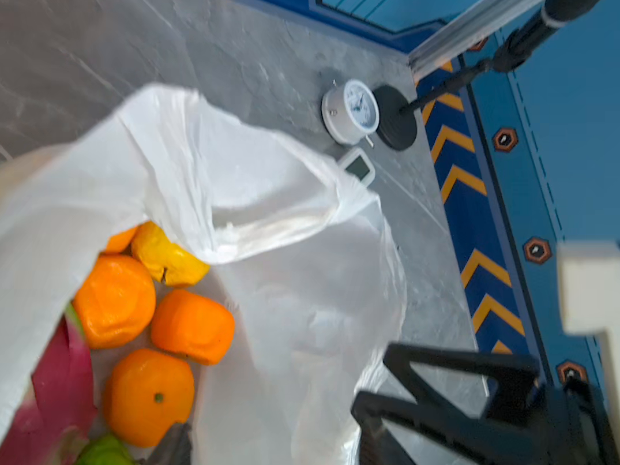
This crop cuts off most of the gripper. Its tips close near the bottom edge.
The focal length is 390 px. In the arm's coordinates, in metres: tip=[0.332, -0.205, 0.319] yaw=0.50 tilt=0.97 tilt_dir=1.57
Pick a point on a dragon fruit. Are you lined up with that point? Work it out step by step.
Dragon fruit: pixel (54, 417)
Going straight down, the gripper lands at: (82, 397)
Offset right in the picture ~ -0.017 m
Offset up in the picture ~ -0.011 m
Picture right, in the arm's axes = (cos(yaw), sin(yaw)) = (cos(0.50), sin(0.50)) = (0.878, 0.479)
Picture up, in the arm's axes = (-sin(yaw), cos(yaw)) = (-0.479, 0.878)
Move = offset right * picture right + offset up * picture up = -0.017 * (0.878, 0.479) + (-0.011) * (-0.479, 0.878) = (-0.010, -0.018) m
New position = tip + move = (0.332, -0.205) + (-0.010, -0.018) = (0.322, -0.223) m
Distance to move = sqrt((-0.010)**2 + (-0.018)**2) = 0.021 m
Lined up (within 0.02 m)? 0.021 >= 0.02, so no
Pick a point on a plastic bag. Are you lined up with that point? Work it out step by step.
Plastic bag: pixel (254, 201)
Going straight down, the gripper lands at: (82, 397)
Offset right in the picture ~ 0.043 m
Offset up in the picture ~ 0.097 m
Picture right, in the arm's axes = (cos(yaw), sin(yaw)) = (cos(0.50), sin(0.50)) = (0.878, 0.479)
Picture up, in the arm's axes = (-sin(yaw), cos(yaw)) = (-0.479, 0.878)
Move = offset right * picture right + offset up * picture up = 0.043 * (0.878, 0.479) + 0.097 * (-0.479, 0.878) = (-0.009, 0.106) m
New position = tip + move = (0.332, -0.205) + (-0.009, 0.106) = (0.323, -0.099) m
Distance to move = sqrt((-0.009)**2 + 0.106**2) = 0.106 m
Lined up (within 0.02 m)? 0.106 >= 0.02, so no
